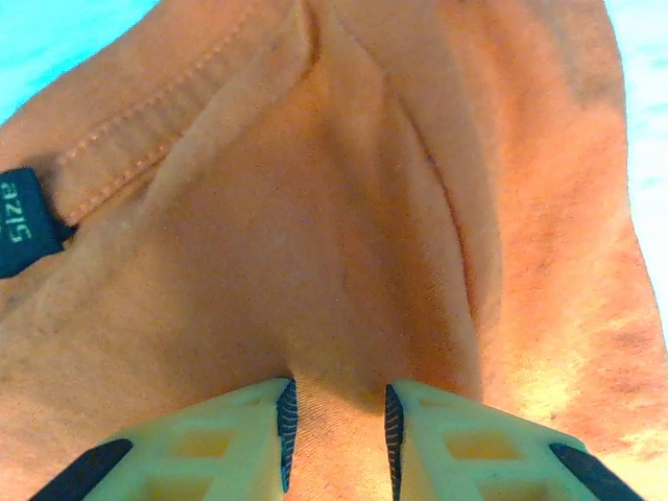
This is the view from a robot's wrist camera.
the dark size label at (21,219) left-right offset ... 2.7 inches to the left
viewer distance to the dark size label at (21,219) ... 3.4 inches
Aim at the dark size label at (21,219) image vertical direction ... up
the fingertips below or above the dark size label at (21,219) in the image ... below
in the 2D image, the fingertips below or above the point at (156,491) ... above
